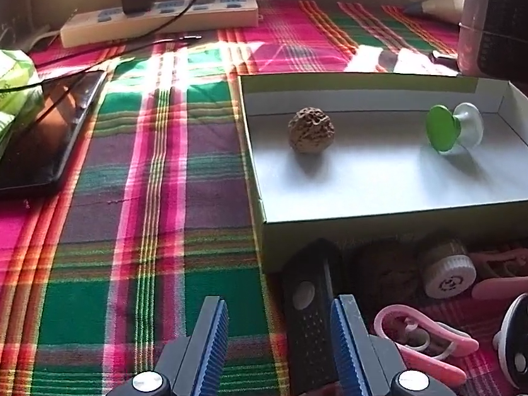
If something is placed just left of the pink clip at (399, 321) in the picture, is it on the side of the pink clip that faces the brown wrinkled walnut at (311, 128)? yes
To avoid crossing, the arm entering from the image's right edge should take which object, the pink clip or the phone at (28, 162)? the pink clip
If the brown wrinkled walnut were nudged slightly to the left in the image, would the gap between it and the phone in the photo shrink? yes
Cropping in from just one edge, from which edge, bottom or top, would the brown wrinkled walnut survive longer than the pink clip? bottom
